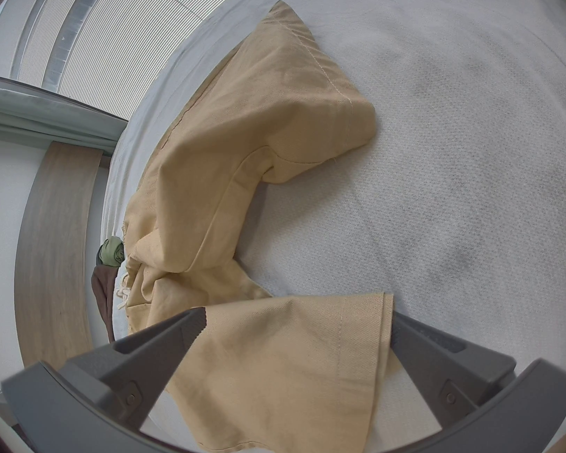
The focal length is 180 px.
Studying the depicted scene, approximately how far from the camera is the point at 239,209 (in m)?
0.111

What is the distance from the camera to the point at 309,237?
0.109 m

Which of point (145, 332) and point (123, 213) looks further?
point (123, 213)

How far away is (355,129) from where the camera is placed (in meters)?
0.084

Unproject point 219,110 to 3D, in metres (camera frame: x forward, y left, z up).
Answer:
(0.075, 0.031, 0.055)

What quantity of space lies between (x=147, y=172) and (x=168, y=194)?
0.798ft

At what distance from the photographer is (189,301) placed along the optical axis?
0.151m

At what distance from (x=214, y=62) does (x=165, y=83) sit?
1.020 ft

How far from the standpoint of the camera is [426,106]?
0.232 feet

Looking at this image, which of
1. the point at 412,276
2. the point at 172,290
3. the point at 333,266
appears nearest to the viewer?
the point at 412,276

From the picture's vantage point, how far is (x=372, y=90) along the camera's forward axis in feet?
0.291

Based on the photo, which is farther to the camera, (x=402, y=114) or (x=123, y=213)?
(x=123, y=213)

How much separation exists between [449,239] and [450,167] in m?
0.036

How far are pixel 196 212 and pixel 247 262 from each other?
54mm

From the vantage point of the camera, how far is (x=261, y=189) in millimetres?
132

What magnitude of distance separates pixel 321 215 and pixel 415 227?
5.2cm

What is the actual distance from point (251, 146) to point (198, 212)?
0.048 m

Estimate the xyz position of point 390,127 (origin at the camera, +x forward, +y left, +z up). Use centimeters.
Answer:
(8.4, -6.0, 5.6)

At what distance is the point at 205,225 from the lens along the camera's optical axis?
10.4 cm

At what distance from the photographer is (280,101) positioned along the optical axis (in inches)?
2.81

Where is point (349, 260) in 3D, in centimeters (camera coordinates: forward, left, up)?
(9.5, -3.6, -1.9)

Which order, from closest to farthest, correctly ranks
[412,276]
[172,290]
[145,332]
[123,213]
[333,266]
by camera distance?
[145,332]
[412,276]
[333,266]
[172,290]
[123,213]

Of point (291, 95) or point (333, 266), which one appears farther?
point (333, 266)
